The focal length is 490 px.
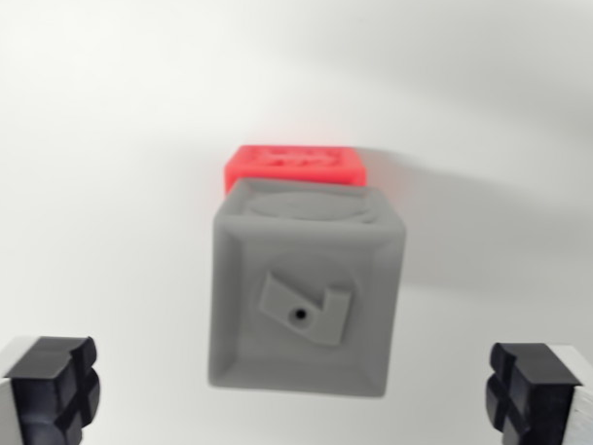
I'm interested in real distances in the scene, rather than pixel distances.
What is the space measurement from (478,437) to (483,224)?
12.3 cm

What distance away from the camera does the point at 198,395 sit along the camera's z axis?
269 millimetres

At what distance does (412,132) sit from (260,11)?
3.43 inches

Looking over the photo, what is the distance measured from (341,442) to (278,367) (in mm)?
153

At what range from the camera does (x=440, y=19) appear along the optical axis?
0.711 ft

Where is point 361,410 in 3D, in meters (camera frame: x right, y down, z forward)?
(0.036, 0.103, 0.270)

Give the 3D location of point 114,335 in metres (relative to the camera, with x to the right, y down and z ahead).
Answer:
(-0.095, 0.059, 0.260)

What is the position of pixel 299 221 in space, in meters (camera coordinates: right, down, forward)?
(0.001, 0.000, 0.142)

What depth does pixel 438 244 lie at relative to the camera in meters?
0.24

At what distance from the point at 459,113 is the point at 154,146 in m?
0.14

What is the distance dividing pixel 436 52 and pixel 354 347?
14.2 centimetres

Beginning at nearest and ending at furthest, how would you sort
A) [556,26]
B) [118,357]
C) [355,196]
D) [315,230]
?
[315,230] < [355,196] < [556,26] < [118,357]

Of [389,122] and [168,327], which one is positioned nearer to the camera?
[389,122]

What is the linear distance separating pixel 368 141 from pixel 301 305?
113 millimetres

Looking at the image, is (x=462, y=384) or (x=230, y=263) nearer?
(x=230, y=263)

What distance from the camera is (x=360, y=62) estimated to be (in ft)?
0.73

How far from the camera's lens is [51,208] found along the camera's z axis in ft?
0.79

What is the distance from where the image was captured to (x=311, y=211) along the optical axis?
6.10 inches

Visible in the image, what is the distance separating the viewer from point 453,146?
231 mm

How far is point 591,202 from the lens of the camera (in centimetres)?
23.7

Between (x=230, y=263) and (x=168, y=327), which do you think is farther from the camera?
(x=168, y=327)

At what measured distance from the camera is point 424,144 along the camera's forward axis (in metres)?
0.23

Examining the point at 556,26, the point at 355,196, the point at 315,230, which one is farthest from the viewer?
the point at 556,26
